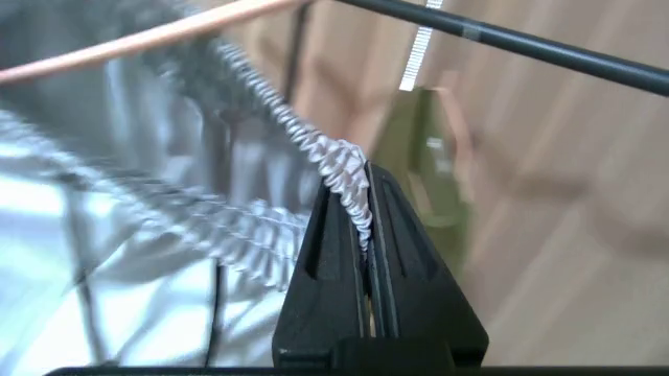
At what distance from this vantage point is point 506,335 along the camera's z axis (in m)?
0.723

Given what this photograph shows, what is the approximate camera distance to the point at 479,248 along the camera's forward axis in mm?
643
